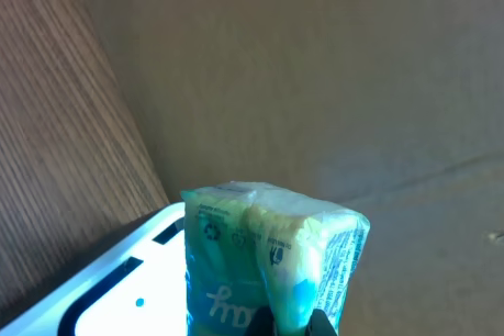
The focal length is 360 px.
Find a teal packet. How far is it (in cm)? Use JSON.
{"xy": [276, 241], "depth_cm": 8.4}
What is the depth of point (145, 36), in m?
0.279
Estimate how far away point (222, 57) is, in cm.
25.6
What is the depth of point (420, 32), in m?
0.198
